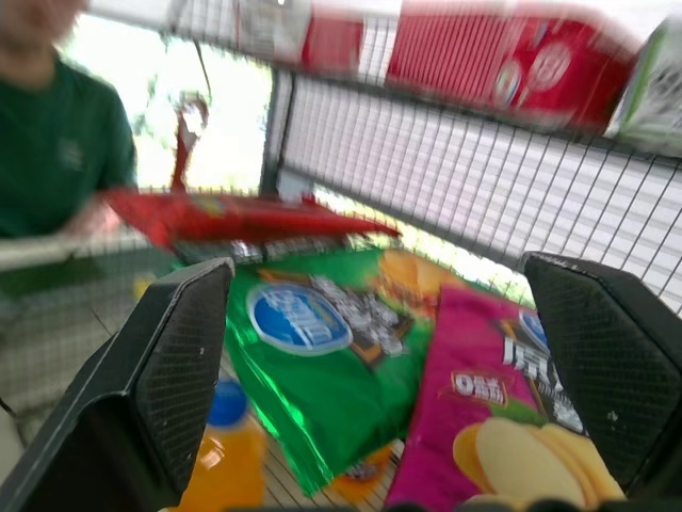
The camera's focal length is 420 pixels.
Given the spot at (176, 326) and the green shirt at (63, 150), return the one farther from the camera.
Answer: The green shirt at (63, 150) is further away.
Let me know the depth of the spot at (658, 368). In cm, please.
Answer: Looks like 6.2 cm.
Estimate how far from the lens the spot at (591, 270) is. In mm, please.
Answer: Somewhere near 81 mm.
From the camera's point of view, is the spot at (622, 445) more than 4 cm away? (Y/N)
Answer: Y
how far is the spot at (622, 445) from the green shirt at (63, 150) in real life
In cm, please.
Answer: Straight line: 101.9 cm.
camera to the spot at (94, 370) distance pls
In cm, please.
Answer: Looks like 6.2 cm.
